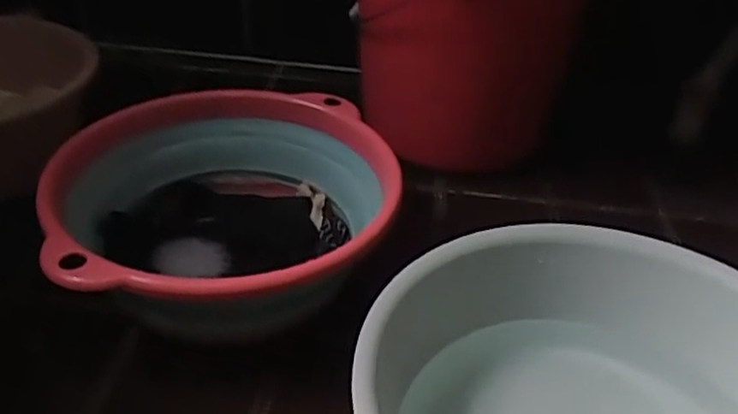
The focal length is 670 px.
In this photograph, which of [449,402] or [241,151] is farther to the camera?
[241,151]

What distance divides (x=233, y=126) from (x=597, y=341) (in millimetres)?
493

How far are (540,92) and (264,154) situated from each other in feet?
1.715

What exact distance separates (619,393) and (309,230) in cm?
36.7

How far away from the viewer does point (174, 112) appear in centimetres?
80.7

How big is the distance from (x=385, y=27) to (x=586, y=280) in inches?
17.30

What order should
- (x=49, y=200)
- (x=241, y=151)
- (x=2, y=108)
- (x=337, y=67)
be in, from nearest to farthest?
(x=49, y=200), (x=241, y=151), (x=2, y=108), (x=337, y=67)

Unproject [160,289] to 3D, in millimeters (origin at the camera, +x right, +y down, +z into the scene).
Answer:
(-175, 69, 564)

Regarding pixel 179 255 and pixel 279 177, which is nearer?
pixel 179 255

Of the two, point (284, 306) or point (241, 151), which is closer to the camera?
point (284, 306)

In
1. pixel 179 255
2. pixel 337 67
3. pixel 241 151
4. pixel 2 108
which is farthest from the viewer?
pixel 337 67

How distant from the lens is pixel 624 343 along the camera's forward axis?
0.643 meters

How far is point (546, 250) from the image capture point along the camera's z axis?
63.1 centimetres

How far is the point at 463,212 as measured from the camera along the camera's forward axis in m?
0.946

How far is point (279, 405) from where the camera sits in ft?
2.294

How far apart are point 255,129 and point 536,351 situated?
1.417 feet

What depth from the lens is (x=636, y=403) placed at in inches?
25.05

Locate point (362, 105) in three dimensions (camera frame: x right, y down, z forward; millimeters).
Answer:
(-12, -194, 1292)

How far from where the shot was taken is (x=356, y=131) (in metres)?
0.803

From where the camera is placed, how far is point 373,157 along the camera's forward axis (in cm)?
79.0

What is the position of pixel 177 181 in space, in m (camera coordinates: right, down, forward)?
(-0.235, -0.031, 0.829)

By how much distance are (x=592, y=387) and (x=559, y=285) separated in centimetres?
10.5

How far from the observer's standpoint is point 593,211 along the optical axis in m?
0.947
